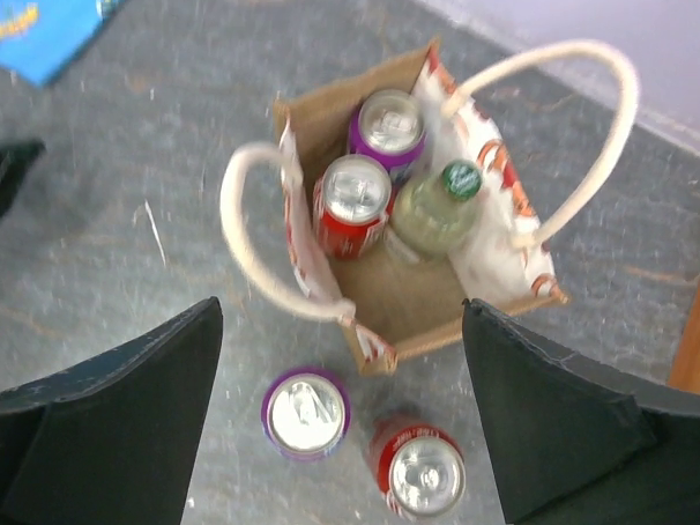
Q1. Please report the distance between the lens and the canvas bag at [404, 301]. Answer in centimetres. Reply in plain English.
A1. 44.8 centimeters.

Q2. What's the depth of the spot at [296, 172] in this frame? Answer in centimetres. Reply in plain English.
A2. Looks like 32.6 centimeters.

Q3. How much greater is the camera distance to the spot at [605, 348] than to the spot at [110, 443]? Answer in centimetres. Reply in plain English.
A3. Around 38.0 centimeters deeper.

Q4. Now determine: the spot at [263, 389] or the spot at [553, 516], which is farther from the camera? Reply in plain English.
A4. That would be the spot at [263, 389].

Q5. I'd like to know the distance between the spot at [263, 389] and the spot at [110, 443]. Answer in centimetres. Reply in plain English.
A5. About 35.6 centimeters.

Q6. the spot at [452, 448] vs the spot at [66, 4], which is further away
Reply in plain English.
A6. The spot at [66, 4] is deeper.

